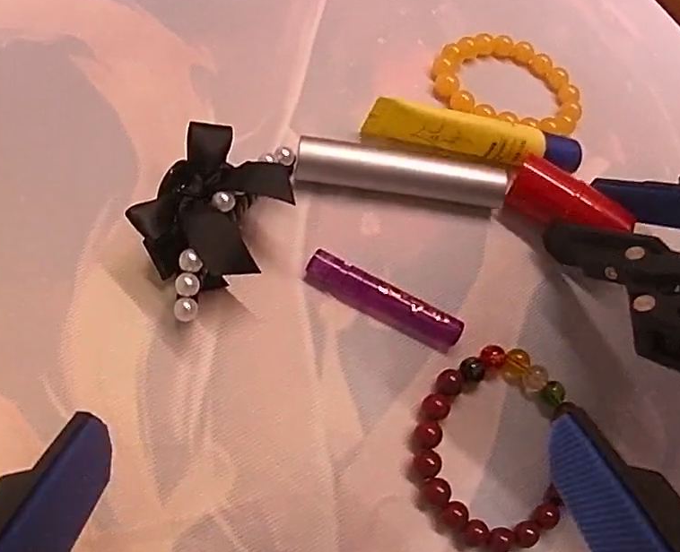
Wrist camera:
How far from the camera would you say the surface at (71, 231) is? No need to be exact.
Estimated at 0.19 m.
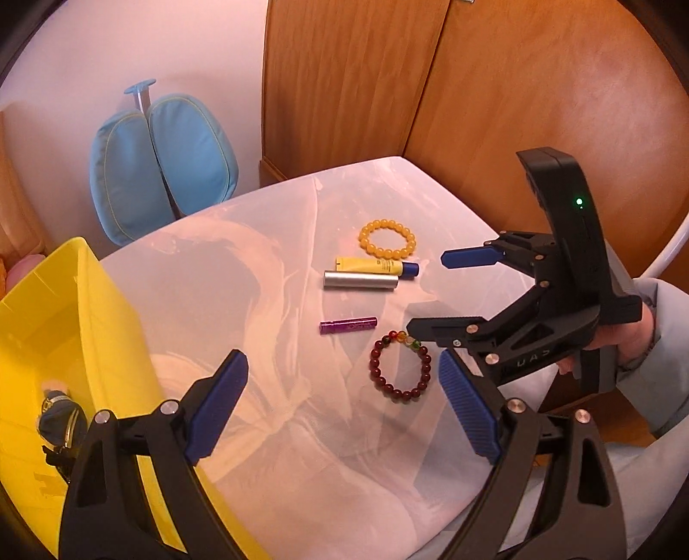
How far from the camera would you say the surface at (386, 329) is? No need to be exact.
Estimated at 0.28 m.
